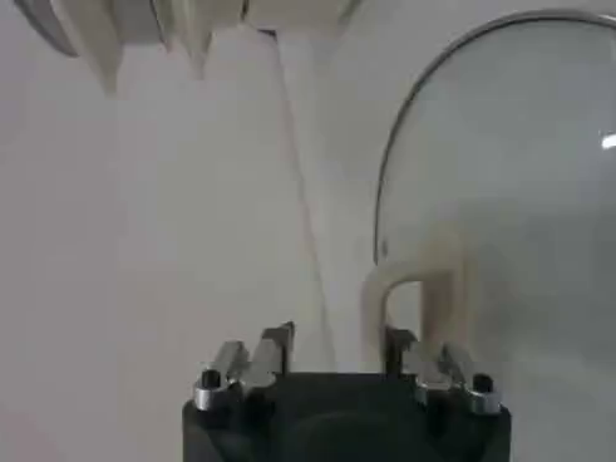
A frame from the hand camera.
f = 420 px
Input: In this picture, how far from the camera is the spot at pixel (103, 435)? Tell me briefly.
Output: Looks like 53.7 centimeters.
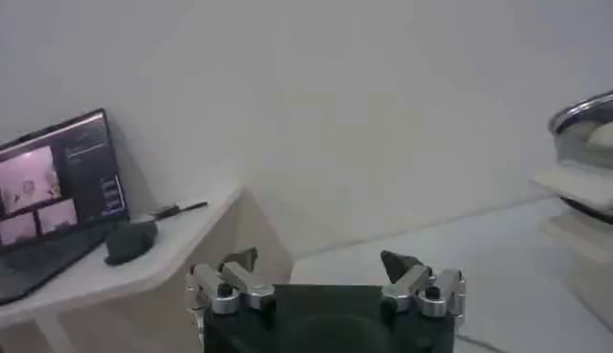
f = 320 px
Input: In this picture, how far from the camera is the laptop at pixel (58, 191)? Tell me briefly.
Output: Looks like 67.0 centimeters.
